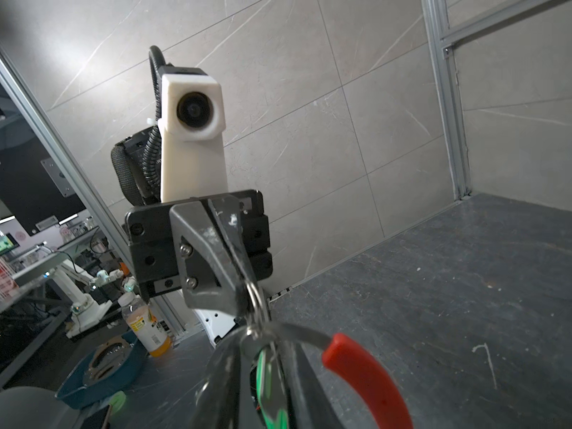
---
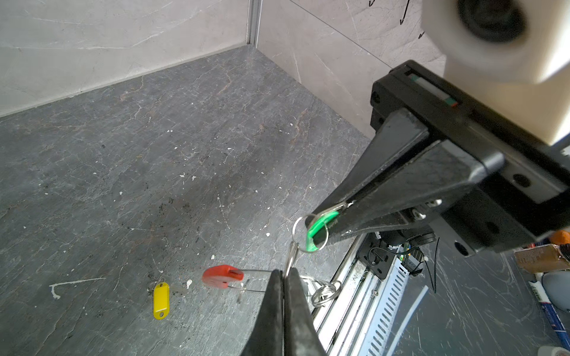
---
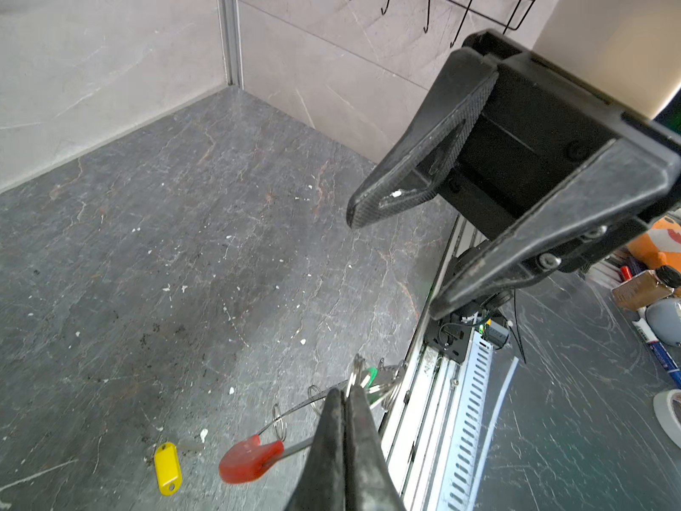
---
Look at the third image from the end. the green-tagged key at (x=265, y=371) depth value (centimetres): 7.2
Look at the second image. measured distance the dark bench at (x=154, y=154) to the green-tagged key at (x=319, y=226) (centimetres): 47.3
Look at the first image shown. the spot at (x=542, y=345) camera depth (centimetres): 39.7
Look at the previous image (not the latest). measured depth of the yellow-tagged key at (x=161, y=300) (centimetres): 32.0
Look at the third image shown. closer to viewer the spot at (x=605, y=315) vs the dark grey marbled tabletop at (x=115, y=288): dark grey marbled tabletop at (x=115, y=288)
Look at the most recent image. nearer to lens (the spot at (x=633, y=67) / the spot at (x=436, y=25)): spot at (x=633, y=67)
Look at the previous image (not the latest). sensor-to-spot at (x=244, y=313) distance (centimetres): 34.0
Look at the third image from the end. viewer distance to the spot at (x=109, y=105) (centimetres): 57.9
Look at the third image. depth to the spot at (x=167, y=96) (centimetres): 68.2
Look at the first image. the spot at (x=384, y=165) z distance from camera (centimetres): 79.0
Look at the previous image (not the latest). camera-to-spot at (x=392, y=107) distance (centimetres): 11.6
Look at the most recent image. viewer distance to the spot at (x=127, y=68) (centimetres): 58.1
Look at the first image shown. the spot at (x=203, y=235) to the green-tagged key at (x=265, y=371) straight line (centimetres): 7.6
